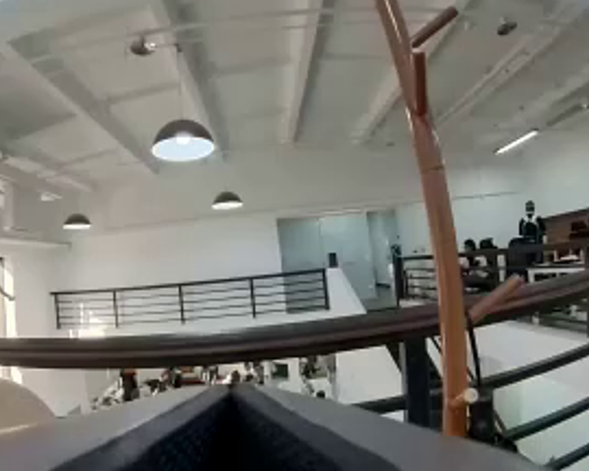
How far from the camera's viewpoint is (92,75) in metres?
3.12

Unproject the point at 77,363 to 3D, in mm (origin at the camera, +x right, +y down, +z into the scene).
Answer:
(-566, 352, 727)

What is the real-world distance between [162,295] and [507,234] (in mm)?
6842

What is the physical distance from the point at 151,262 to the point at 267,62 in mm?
4255

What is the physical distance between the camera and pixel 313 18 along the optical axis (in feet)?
10.28

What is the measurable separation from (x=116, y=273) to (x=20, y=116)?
3.60m

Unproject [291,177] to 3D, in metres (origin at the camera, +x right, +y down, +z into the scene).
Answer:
(-0.047, -1.093, 6.173)

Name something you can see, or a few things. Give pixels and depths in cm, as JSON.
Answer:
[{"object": "coat rack", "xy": [426, 171], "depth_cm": 43.7}]

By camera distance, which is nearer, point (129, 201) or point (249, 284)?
point (129, 201)

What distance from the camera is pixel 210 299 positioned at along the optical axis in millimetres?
6242

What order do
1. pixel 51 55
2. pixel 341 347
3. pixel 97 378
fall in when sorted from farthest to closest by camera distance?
pixel 97 378 → pixel 51 55 → pixel 341 347

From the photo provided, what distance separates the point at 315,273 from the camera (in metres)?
6.54

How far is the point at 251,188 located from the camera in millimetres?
6071

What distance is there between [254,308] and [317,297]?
4.170ft

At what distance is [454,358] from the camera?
1.349 feet

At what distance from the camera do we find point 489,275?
460.2 centimetres

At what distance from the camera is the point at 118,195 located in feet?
18.33

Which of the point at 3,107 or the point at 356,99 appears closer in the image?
the point at 3,107
